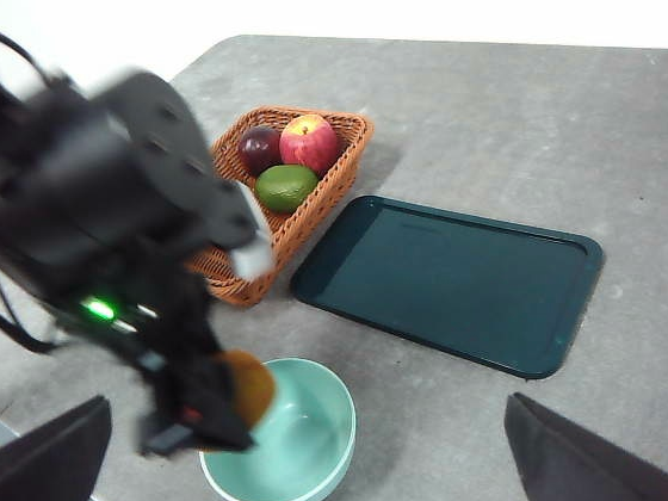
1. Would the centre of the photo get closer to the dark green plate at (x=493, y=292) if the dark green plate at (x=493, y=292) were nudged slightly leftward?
yes
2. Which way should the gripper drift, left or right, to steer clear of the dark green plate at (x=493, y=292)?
left
